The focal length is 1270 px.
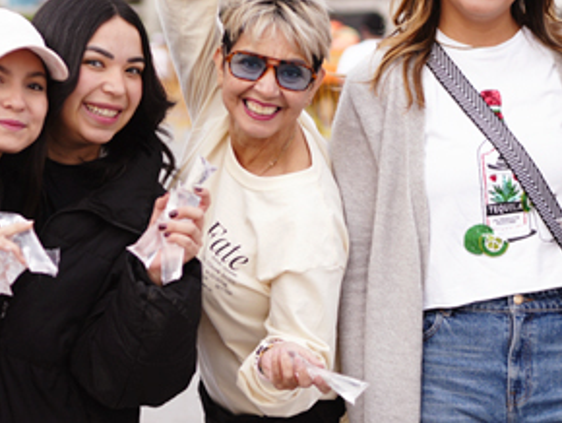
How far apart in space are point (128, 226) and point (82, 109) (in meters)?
0.28

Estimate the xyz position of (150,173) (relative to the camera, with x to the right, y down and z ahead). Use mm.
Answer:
(-290, -85, 2852)

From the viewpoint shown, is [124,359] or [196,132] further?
[196,132]

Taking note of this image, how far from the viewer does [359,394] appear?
2765 millimetres

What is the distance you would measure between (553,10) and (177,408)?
4134 millimetres

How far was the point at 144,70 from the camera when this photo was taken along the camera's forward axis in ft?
9.50

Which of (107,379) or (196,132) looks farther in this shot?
(196,132)

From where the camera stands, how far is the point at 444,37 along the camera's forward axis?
3.06 meters

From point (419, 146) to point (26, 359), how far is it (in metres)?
0.99

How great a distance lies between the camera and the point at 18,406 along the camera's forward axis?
268 cm

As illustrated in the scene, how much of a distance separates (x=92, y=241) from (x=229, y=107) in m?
0.45

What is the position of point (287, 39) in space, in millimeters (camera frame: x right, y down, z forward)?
(15, -387, 2864)

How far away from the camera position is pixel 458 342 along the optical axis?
2851mm

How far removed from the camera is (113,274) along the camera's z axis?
271cm

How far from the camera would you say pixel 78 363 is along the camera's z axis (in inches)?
106

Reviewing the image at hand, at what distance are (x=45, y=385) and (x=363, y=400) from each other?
27.9 inches

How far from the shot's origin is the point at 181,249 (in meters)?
2.60

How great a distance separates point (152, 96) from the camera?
9.51ft

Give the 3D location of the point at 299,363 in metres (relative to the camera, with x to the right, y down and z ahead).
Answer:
(0.04, 0.32, 2.66)

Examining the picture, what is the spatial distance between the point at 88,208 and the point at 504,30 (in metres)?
1.09
